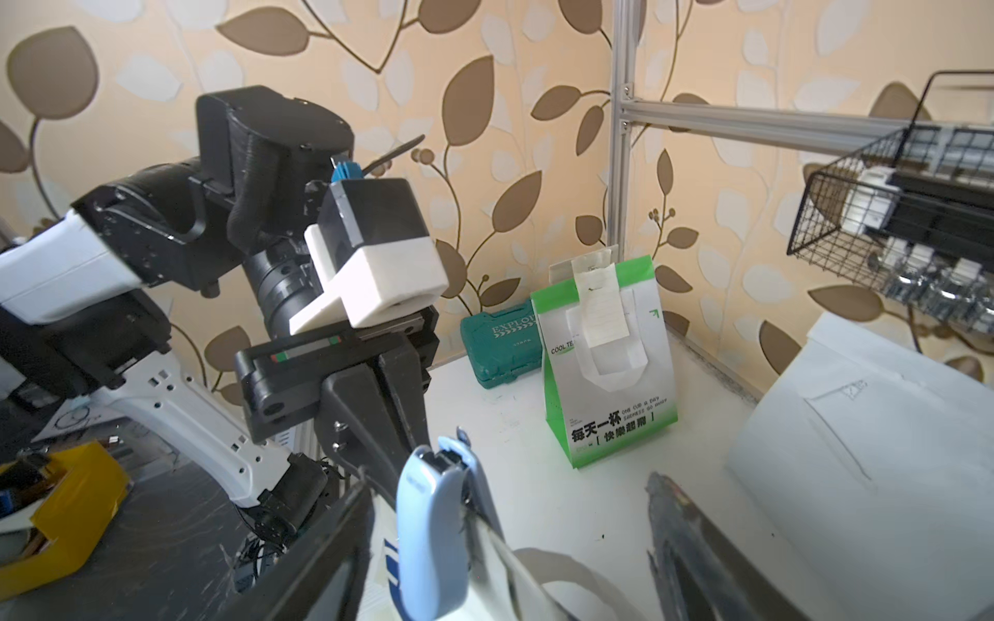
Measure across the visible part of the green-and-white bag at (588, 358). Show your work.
Actual size: about 20.3 cm
Endpoints: (543, 365), (669, 348)
Apparent size = sqrt((669 - 543)^2 + (365 - 348)^2) = 127 px
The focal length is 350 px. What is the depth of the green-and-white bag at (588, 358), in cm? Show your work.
Distance from the camera = focal length * actual size / apparent size = 350 * 20.3 / 127 = 55.9 cm
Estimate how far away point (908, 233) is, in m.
0.285
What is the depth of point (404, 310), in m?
0.142
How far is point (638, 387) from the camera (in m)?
0.549
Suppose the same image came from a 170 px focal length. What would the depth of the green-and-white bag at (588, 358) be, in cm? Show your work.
Distance from the camera = focal length * actual size / apparent size = 170 * 20.3 / 127 = 27.2 cm
